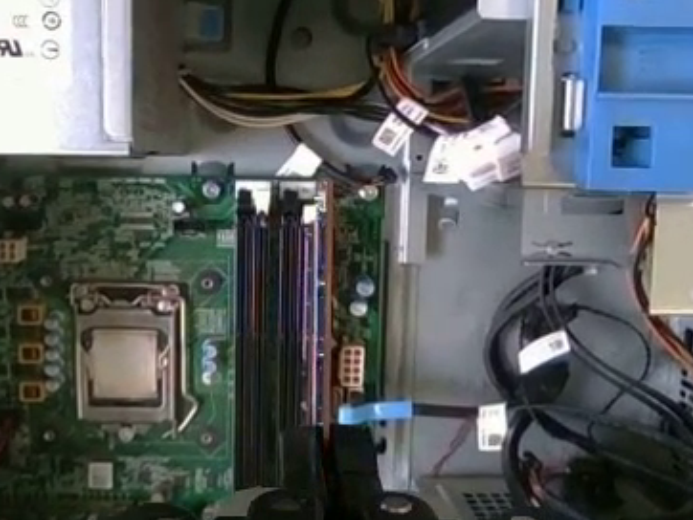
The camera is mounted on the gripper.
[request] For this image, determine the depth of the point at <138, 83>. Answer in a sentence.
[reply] In camera coordinates, the point at <138, 83> has a depth of 208 mm.
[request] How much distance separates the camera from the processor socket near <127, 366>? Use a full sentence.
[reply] The distance from the camera to the processor socket near <127, 366> comes out to 344 mm.
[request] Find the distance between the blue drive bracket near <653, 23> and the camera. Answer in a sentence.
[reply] The blue drive bracket near <653, 23> lies at roughly 199 mm from the camera.
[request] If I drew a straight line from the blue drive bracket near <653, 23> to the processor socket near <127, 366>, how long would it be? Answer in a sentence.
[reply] The distance from the blue drive bracket near <653, 23> to the processor socket near <127, 366> is 256 mm.
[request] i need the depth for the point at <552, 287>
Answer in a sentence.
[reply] In camera coordinates, the point at <552, 287> has a depth of 359 mm.
